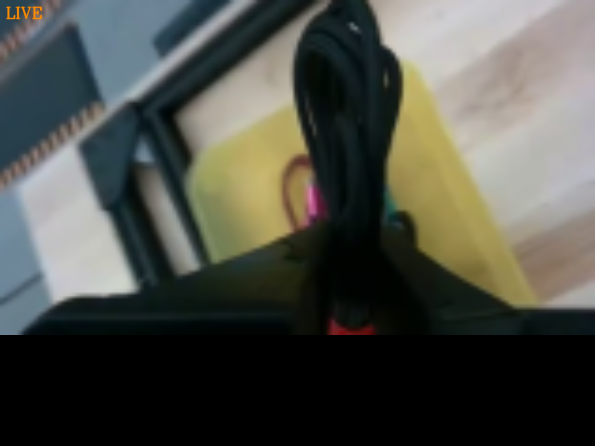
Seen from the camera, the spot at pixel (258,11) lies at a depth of 0.251m.
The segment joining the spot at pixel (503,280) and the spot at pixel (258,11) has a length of 0.229m.
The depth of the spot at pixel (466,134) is 0.208m.
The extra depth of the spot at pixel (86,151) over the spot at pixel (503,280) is 0.099m.
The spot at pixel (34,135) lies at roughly 1.507m from the camera.
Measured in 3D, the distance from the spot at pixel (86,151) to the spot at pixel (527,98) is 0.313m.
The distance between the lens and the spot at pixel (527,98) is 0.198m.
